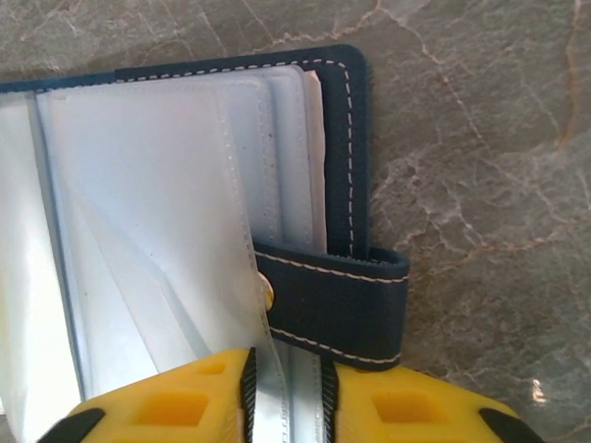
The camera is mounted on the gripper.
pixel (x=169, y=163) range from camera: 8.4 cm
estimated depth of pixel (x=3, y=132): 10.0 cm
depth of pixel (x=588, y=109): 7.1 cm
pixel (x=293, y=102) depth: 7.6 cm
camera-to-pixel (x=33, y=132) distance: 9.7 cm
pixel (x=572, y=171) range from camera: 7.4 cm
pixel (x=409, y=204) observed depth: 8.4 cm
